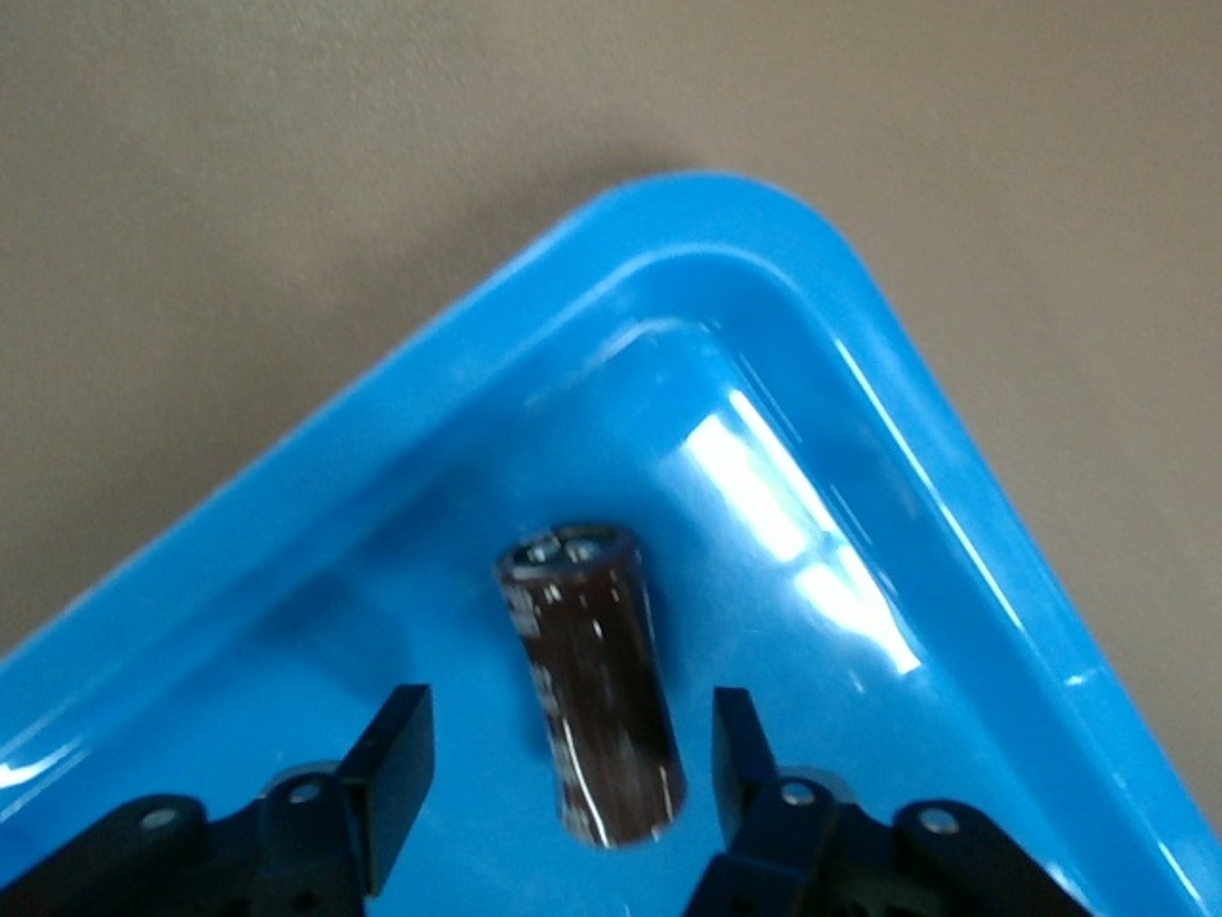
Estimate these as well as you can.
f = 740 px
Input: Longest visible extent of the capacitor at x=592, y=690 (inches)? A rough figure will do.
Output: About 3 inches, I think.
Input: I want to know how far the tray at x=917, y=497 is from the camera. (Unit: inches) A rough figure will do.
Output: That's 5 inches.
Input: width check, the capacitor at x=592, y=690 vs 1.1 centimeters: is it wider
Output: yes
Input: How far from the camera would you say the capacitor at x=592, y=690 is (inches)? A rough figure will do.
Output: Approximately 6 inches.
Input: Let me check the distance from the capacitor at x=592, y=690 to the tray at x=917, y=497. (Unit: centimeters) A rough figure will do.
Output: Straight line: 7 centimeters.
